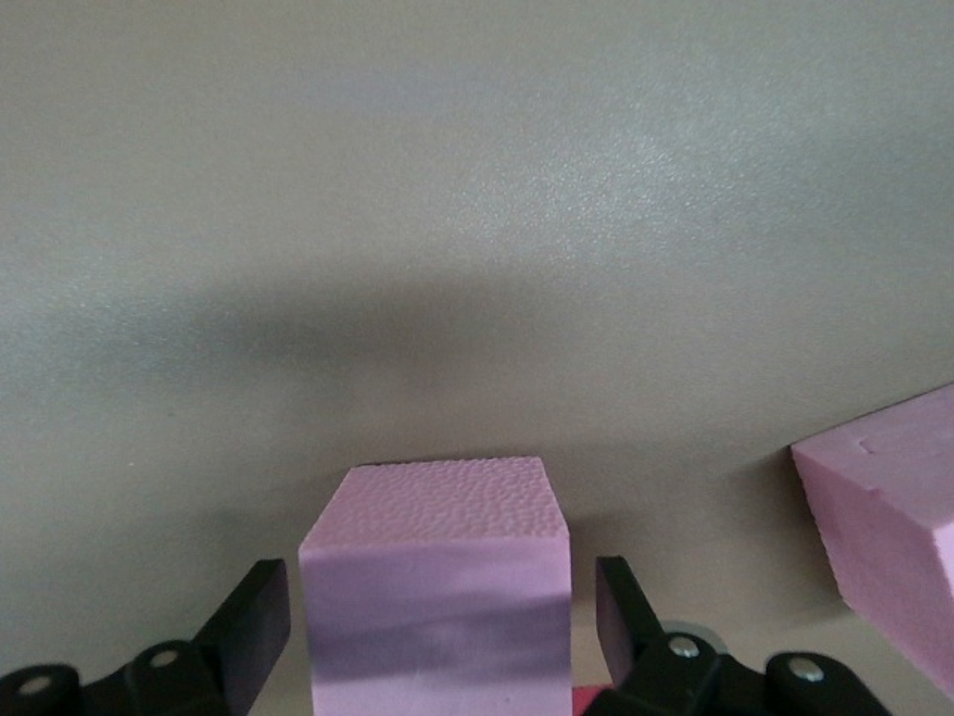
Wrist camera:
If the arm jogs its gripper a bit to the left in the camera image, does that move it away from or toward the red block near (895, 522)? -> Away from
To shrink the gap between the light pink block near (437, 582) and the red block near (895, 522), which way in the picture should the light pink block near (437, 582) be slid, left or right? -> Right
